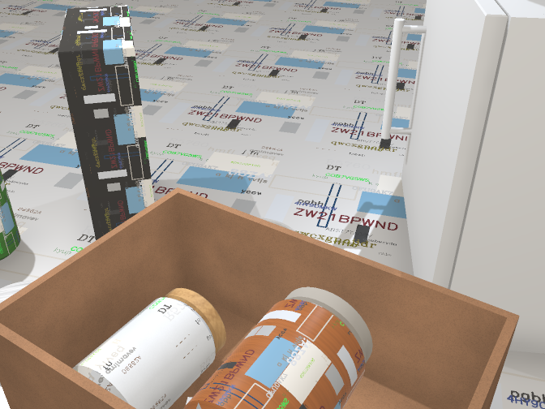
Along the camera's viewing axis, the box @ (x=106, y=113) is 54.6 cm out.
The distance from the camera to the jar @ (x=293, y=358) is 34.3 cm.
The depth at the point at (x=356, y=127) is 90.4 cm.
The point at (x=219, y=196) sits 73.3 cm from the camera.
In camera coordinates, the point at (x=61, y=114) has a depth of 94.5 cm.
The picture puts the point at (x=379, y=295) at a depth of 43.7 cm.
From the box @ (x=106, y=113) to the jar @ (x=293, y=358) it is 31.9 cm.
